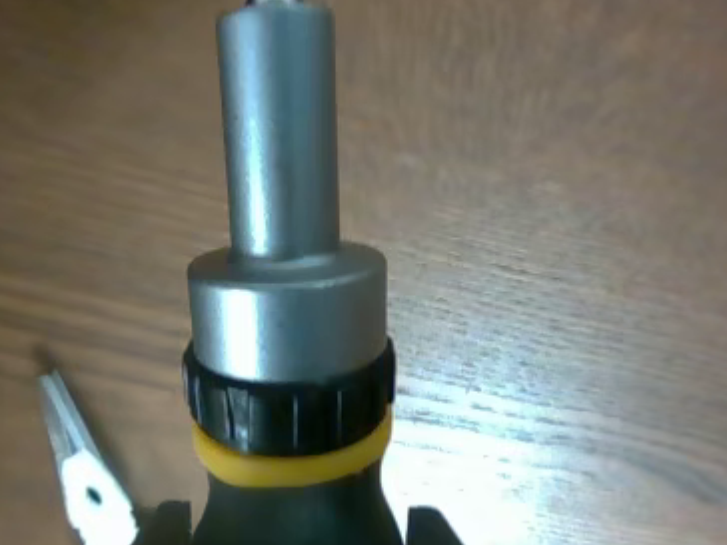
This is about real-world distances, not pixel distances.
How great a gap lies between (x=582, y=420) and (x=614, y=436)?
0.56 inches

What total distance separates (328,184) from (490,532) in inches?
8.12

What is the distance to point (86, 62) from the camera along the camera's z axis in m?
0.17

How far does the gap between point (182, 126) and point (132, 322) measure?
63mm

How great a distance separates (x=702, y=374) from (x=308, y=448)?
0.19m

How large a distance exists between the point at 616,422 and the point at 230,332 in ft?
0.64

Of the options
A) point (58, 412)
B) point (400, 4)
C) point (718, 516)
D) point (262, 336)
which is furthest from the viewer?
point (718, 516)

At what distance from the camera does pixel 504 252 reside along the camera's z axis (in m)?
0.20

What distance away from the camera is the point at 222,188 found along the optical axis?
18.4cm

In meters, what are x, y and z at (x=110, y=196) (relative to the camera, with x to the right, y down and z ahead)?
(-0.073, -0.022, 0.181)

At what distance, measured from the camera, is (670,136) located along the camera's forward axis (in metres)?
0.19

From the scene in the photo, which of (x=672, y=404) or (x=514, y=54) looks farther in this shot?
(x=672, y=404)

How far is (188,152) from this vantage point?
0.18 m

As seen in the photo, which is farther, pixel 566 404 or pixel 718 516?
pixel 718 516

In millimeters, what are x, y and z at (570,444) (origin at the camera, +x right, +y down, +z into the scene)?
(71, 60, 230)

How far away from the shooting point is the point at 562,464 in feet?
0.77

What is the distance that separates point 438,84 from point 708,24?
7.2cm

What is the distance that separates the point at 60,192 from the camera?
179mm

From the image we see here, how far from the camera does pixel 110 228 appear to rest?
0.605 ft

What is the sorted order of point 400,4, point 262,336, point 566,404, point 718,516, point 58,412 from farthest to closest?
point 718,516 > point 566,404 > point 58,412 > point 400,4 > point 262,336

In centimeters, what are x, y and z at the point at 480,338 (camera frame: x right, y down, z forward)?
(3.7, 2.1, 21.1)

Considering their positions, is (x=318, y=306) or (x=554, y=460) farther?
(x=554, y=460)

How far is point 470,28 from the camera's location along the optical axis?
0.18 metres
